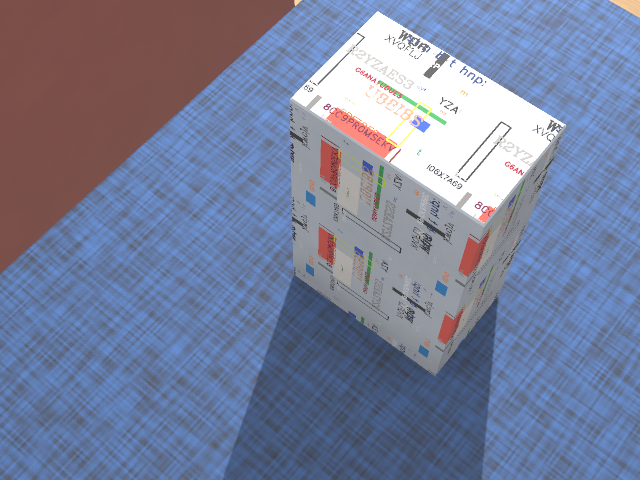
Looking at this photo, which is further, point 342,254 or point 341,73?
point 342,254

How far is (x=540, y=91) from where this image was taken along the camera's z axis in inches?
24.03

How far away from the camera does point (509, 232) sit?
44.1cm

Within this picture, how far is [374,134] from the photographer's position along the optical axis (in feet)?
1.303

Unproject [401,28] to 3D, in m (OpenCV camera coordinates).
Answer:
(0.035, -0.091, 0.423)

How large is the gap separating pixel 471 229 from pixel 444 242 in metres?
0.024

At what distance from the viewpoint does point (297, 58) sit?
0.620 m

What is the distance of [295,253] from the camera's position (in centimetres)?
52.3

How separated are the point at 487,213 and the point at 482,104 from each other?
0.052 metres

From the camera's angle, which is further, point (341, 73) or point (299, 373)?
point (299, 373)

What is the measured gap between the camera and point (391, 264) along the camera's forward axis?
0.456 meters

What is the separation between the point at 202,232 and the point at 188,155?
0.174 ft

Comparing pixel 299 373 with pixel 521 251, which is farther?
pixel 521 251

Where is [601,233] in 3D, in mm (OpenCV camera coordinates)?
(161, -4, 563)

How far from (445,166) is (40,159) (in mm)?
439

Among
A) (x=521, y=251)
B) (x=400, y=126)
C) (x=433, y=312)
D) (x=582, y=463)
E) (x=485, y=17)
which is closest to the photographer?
(x=400, y=126)

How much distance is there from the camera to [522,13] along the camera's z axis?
0.640 metres

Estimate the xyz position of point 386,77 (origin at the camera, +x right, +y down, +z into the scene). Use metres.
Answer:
(0.028, -0.068, 0.411)

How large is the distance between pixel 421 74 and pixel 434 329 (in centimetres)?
13.1

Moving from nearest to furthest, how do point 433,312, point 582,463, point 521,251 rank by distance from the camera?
point 433,312 → point 582,463 → point 521,251

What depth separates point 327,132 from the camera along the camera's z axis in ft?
1.328

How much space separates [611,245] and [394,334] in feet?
0.465

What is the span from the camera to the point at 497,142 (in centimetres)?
39.6
